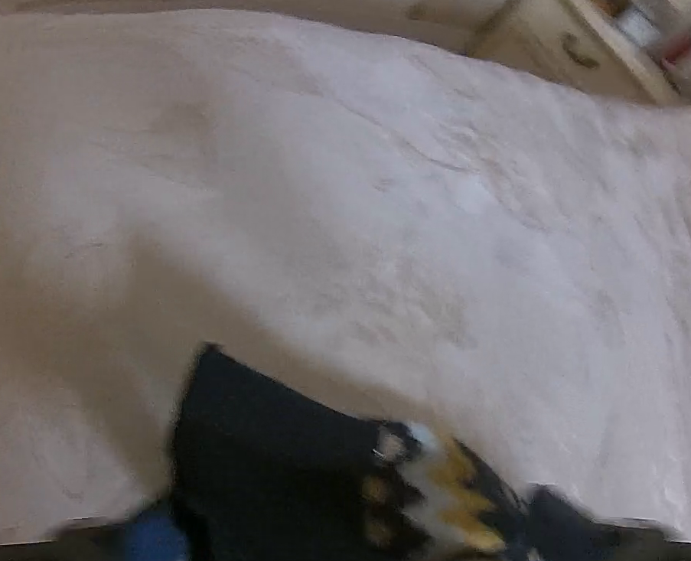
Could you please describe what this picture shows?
A dark fabric item with a white and yellow zigzag pattern lies on a rumpled pale cover, with part of a cream-coloured piece of furniture with a drawer in the top right corner.
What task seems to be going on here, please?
The gripper seems to be handling or reaching for a piece of dark fabric on a pale cover.
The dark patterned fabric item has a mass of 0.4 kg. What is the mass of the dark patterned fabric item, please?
Its mass is 0.4 kg.
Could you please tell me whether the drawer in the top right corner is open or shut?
The drawer appears to be shut.
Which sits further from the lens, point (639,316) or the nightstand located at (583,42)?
nightstand located at (583,42)
